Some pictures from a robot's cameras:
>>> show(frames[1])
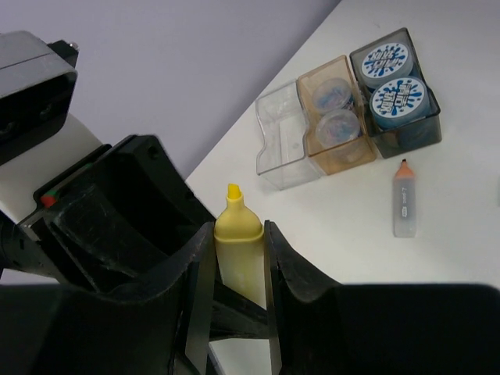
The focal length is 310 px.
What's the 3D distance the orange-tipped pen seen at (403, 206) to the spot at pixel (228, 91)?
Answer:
40.8 cm
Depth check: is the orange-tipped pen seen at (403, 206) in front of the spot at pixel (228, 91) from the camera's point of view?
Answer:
yes
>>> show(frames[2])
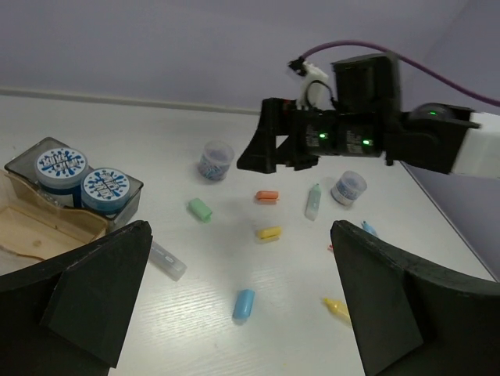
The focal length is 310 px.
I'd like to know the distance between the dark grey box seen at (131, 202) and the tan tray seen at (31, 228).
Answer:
13.7 cm
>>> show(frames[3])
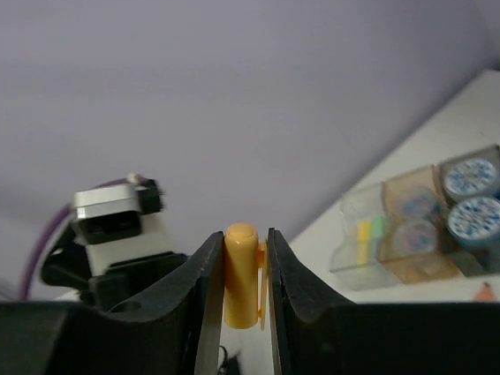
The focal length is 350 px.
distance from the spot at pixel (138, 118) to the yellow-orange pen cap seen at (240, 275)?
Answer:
56.9 cm
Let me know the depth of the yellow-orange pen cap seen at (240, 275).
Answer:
10.0 cm
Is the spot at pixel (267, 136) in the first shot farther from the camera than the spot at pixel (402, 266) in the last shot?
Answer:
yes
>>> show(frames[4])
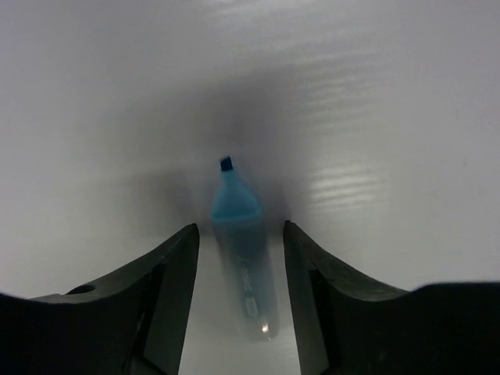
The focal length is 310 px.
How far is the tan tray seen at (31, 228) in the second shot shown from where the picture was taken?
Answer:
41.7 cm
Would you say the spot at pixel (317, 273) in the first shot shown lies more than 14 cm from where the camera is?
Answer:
no
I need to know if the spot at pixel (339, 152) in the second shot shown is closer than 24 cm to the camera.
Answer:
no
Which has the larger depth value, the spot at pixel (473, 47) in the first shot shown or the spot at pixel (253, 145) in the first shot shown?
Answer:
the spot at pixel (253, 145) in the first shot shown
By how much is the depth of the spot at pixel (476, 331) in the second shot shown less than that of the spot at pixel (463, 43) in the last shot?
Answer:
6.4 cm
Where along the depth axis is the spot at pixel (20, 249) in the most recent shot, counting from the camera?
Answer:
15.9 cm
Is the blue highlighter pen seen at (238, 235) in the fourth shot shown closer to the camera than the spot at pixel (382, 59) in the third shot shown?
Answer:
yes
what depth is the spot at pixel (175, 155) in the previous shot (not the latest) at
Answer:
65.5 cm
